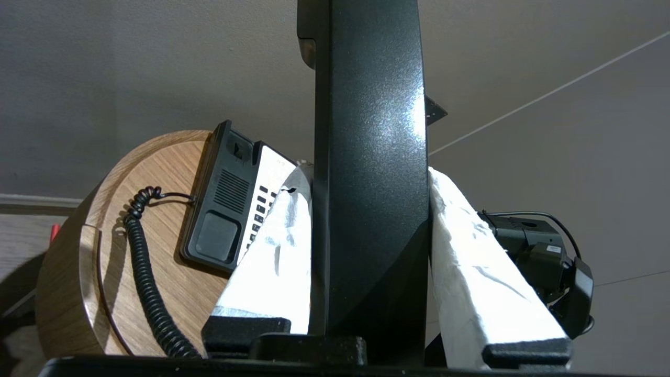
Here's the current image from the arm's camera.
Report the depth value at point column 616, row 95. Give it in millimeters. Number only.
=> 838
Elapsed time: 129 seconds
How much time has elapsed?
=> 129 seconds
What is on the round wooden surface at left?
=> A desk phone base with a coiled cord
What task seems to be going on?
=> Handling a black object near a phone
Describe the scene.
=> A gripper with white-covered fingers is around a large, glossy black object in the middle of the view. To the left, a telephone base with a coiled black cord sits on a rounded wooden surface. Plain grey surfaces fill the background, and a black device with a cable is at the right.
